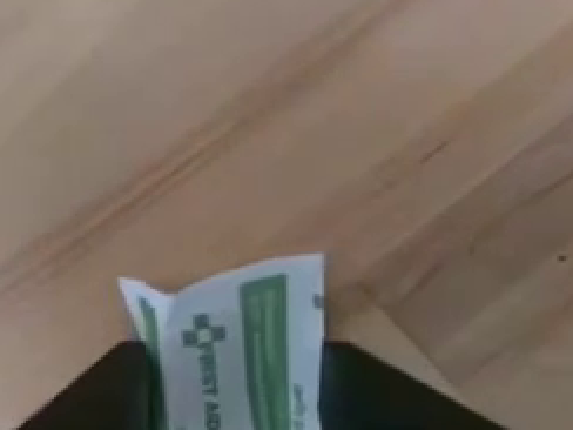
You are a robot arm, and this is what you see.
(1) how far away is the point at [240, 163] from the camera in this shot
Solution: 4 inches.
(2) Check whether the distance from the camera to the point at [116, 1] exceeds 1.6 inches. Reply YES or NO.
Solution: YES.
(3) Work out how far the point at [116, 1] is from the point at [240, 163].
Solution: 1 inch.
